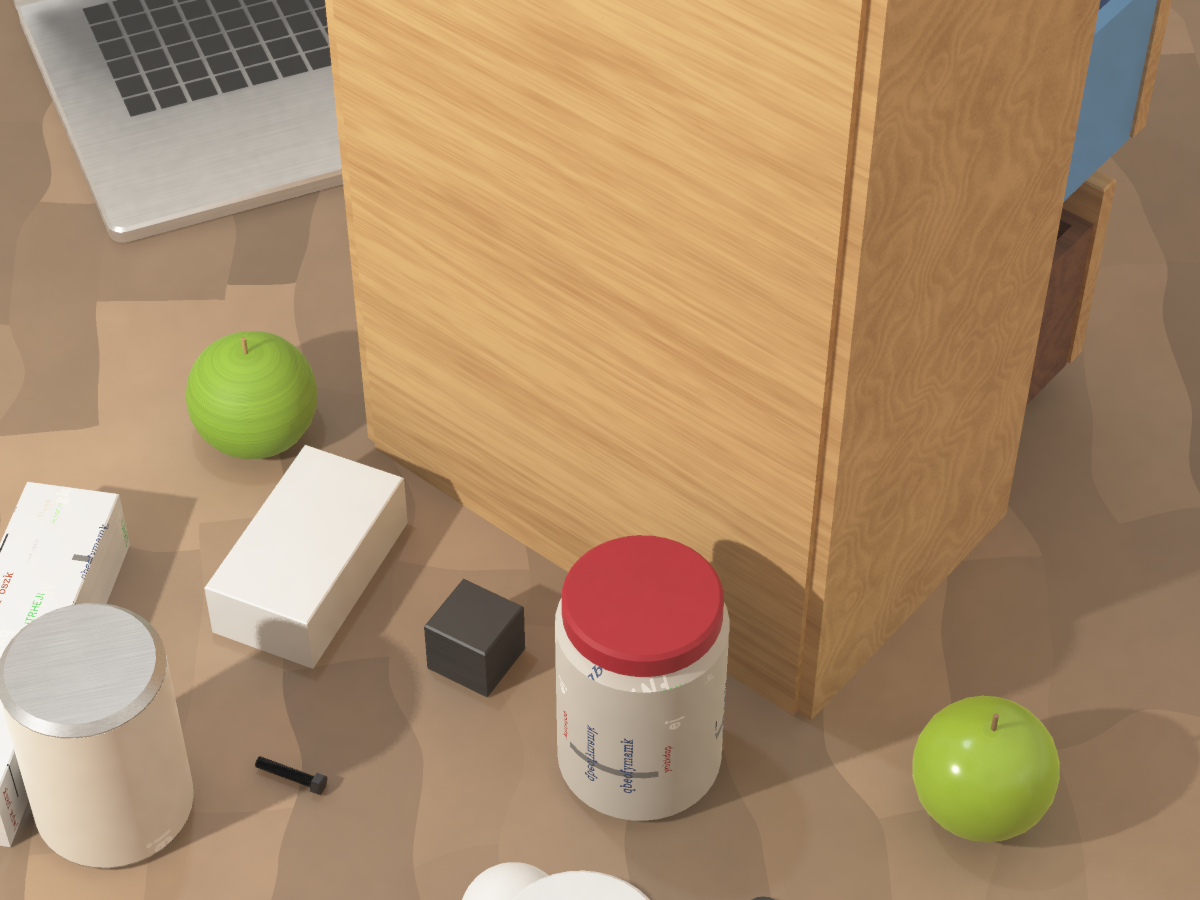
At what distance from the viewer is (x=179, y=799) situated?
1.158 metres

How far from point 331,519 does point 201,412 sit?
9.8cm

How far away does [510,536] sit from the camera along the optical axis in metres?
1.297

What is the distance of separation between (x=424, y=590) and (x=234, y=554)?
3.88 inches

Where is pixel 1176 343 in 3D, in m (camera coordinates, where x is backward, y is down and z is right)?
(-1.392, -0.059, 0.318)

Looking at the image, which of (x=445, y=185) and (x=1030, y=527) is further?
(x=1030, y=527)

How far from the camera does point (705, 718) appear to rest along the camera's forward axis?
1.135 m

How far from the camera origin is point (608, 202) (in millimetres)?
1074

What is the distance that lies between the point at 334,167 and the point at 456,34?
1.340 ft

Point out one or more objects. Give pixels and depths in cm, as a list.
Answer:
- box [307,556]: 124.1 cm
- jar [641,677]: 109.9 cm

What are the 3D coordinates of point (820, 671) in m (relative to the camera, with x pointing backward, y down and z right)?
(-1.195, 0.105, 0.104)

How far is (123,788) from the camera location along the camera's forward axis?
1117 mm

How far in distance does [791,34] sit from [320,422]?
48.9 cm

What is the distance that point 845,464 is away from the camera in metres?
1.089

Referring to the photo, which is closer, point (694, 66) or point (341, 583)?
point (694, 66)

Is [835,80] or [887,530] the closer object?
[835,80]

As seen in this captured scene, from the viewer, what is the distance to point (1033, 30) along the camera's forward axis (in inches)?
40.20

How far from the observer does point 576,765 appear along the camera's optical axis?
3.817ft
